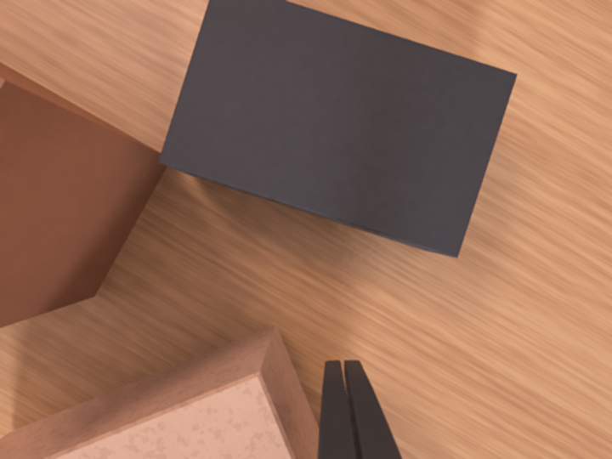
1. For alignment with pixel (569, 300), is a rightward move of the end effector required?
Yep.
2. Estimate the camera's range to pixel (569, 300). (Unit: centimetres) No need to be exact. Reply in plain English.
14 cm or so.
3. sideways and vertical correction to aim the gripper at the block at (338, 121) in centimetres? No need to be exact. Reply in plain English.
0 cm left and 6 cm up to line up with the block at (338, 121).
4. I want to point straight at pixel (253, 37). In my camera view, up or down? Reply in plain English.
Camera frame says up.
